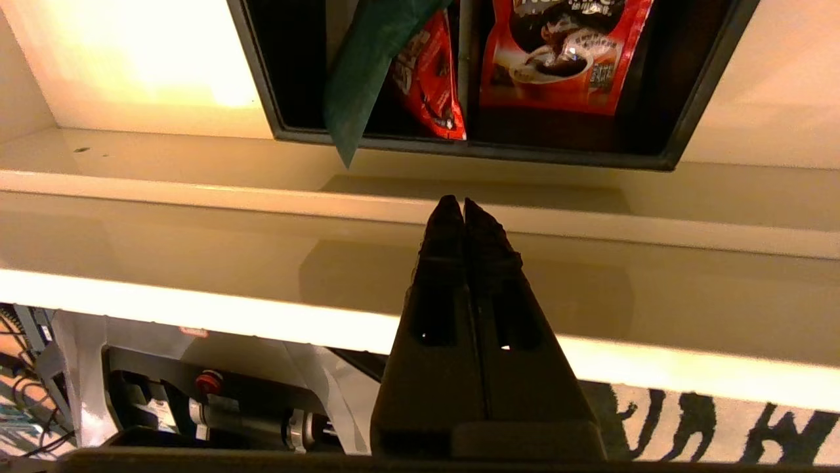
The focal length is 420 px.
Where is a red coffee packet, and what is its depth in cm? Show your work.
Position in the image: (561, 41)
Edges: (486, 47), (632, 57)
Size in pixels = √((632 − 486)² + (57 − 47)²) = 146 px
Physical size ≈ 5.6 cm
Depth = focal length × physical size / size in pixels = 420 × 5.6 / 146 = 16.1 cm
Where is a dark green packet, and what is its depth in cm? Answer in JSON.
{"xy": [389, 20], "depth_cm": 14.8}
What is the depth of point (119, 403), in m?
0.520
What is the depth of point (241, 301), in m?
0.141
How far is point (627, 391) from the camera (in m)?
0.668
